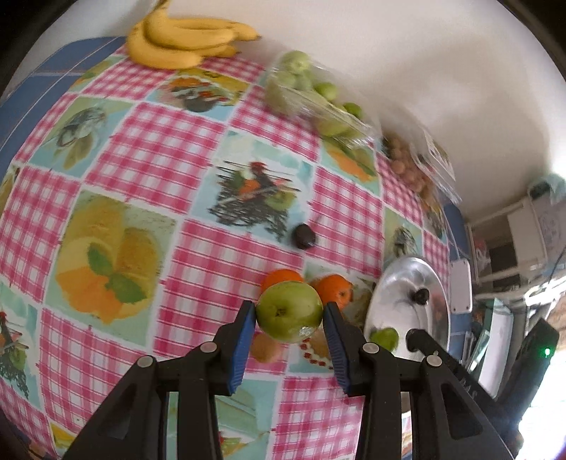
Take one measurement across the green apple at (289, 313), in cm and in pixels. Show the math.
Physical size ≈ 3.4 cm
Opposite edges: (289, 281), (289, 343)
Size in the image = 343 - 281 = 62 px
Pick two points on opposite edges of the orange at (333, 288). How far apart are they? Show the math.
Physical size ≈ 3.5 cm
Opposite edges: (326, 276), (344, 306)
Size in the image = √((344 - 326)² + (306 - 276)²) = 35 px
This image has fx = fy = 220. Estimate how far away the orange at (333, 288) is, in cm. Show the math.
Depth = focal length · physical size / size in the image = 220 · 3.5 / 35 = 22.0 cm
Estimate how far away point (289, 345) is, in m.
0.198
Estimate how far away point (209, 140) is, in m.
0.211
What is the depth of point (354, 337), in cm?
8.4
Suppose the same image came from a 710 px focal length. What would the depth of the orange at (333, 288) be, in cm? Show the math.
Depth = focal length · physical size / size in the image = 710 · 3.5 / 35 = 71.0 cm
